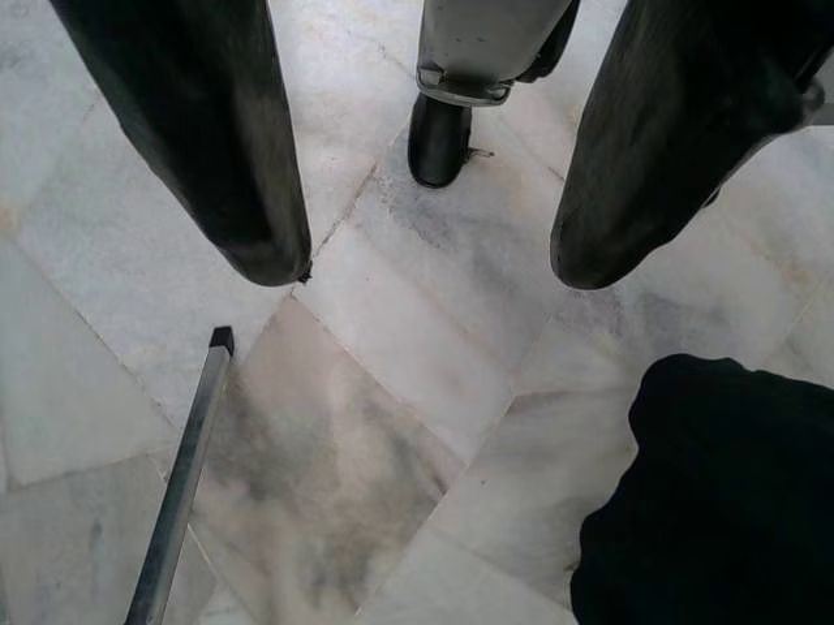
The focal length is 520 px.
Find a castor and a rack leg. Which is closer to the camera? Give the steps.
Castor: pixel (435, 138), depth ≈ 57.3 cm
Rack leg: pixel (176, 508), depth ≈ 43.9 cm
Comparison: 43.9 < 57.3
Closer to the camera: rack leg
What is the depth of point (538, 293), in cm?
63.9
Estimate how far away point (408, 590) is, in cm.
66.4
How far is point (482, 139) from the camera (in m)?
0.623
